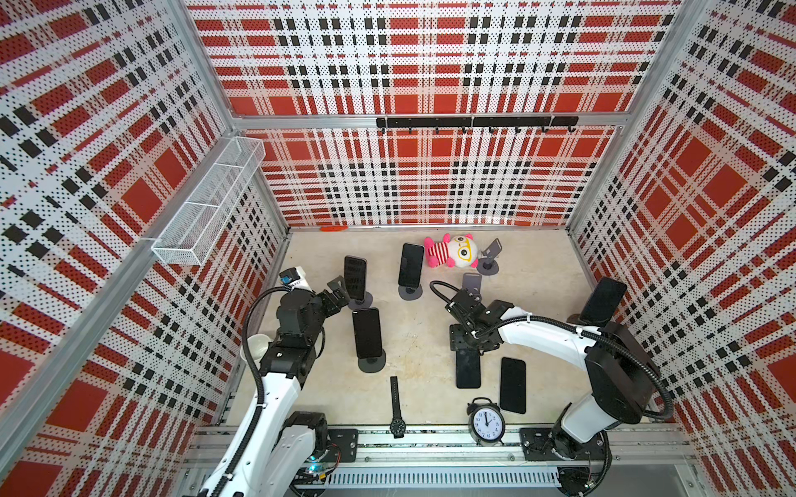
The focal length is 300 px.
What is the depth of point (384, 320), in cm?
97.1
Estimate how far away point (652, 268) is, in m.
0.858
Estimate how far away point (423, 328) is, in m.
0.964
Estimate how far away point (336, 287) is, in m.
0.705
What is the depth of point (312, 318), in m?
0.615
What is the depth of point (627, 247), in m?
0.967
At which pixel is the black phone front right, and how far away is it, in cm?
(512, 373), 85.5 cm
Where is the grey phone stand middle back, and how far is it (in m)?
(406, 293), 1.038 m
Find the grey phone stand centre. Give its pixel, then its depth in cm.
(472, 281), 96.1 cm
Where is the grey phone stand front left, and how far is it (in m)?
(366, 364), 0.883 m
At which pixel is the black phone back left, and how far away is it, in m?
(355, 268), 0.924 m
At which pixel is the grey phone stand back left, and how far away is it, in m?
(367, 303), 1.013 m
